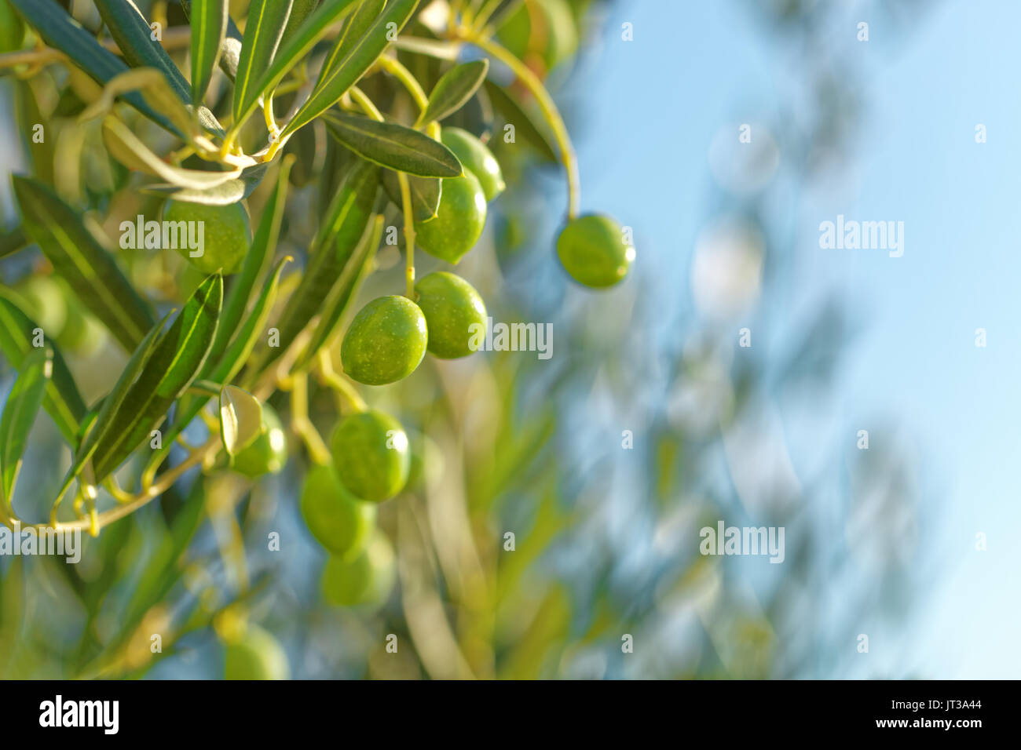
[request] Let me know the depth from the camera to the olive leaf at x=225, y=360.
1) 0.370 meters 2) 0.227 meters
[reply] 2)
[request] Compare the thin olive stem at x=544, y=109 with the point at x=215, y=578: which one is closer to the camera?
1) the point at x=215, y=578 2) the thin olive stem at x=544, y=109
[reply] 2)
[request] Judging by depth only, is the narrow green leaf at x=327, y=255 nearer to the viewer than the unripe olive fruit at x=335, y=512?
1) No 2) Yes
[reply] 2)
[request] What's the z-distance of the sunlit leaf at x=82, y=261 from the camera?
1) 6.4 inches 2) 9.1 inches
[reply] 2)
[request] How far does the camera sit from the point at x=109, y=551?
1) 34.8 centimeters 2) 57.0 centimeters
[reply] 1)
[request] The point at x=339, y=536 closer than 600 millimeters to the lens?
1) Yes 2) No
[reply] 1)
